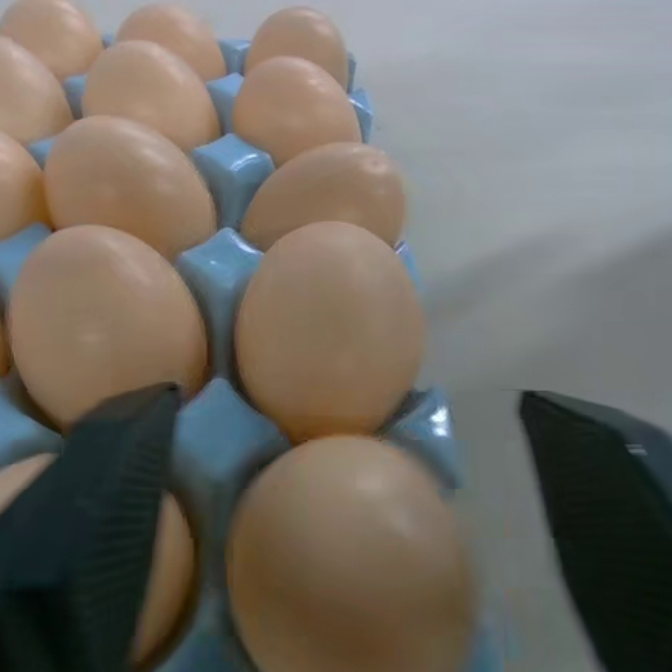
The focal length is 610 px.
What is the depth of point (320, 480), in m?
0.095
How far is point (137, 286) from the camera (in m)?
0.121
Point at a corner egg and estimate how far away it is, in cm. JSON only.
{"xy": [348, 568], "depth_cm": 8.6}
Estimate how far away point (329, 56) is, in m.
0.232
